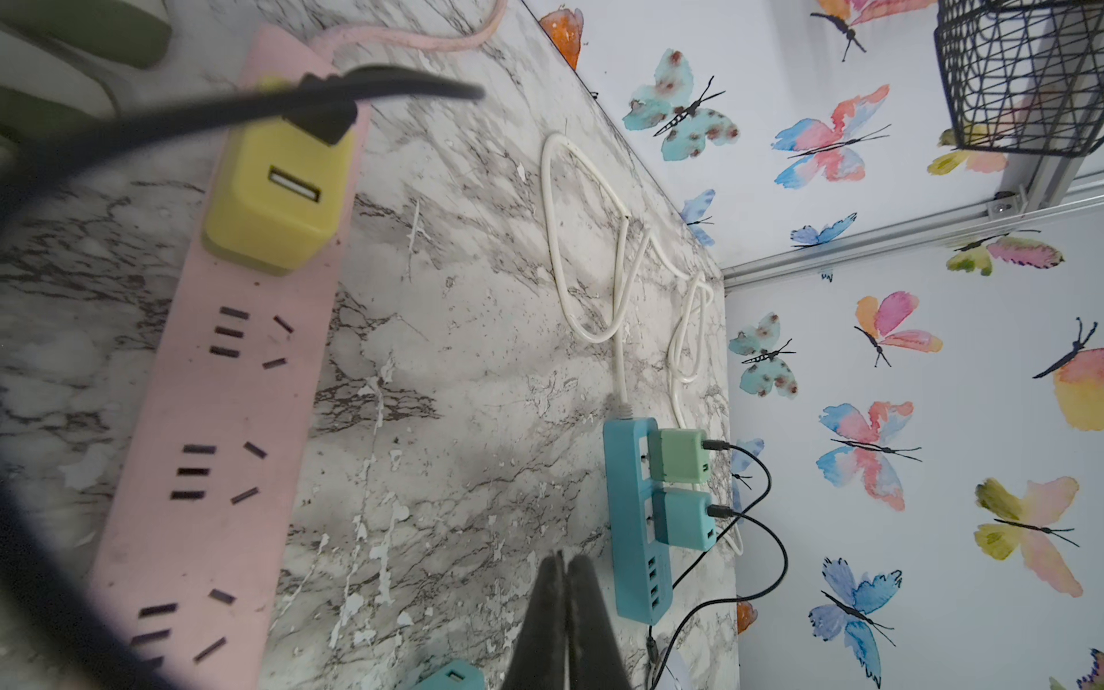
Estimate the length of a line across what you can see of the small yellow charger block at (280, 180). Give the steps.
True span ≈ 4.6 cm
Opposite edges: (262, 271), (292, 123)
Span in pixels = sqrt((292 - 262)^2 + (271 - 123)^2) = 151 px
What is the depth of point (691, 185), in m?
0.557
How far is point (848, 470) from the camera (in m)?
0.594
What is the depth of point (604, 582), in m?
0.328
